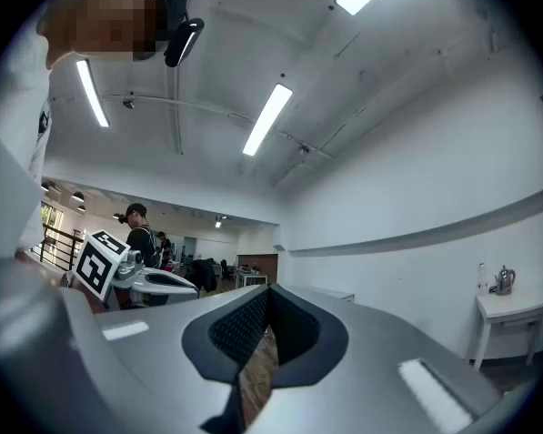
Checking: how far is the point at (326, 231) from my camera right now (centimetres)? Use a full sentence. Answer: From the lens, the point at (326, 231) is about 228.4 centimetres away.
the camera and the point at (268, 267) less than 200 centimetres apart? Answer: no
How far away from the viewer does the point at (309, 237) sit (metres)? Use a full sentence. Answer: The range from the camera to the point at (309, 237) is 2.663 metres.
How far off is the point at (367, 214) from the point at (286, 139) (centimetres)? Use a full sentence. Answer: The distance separating the point at (286, 139) and the point at (367, 214) is roughly 185.4 centimetres.
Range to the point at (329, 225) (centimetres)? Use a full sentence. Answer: The depth of the point at (329, 225) is 224.3 centimetres.
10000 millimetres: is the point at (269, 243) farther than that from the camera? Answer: no
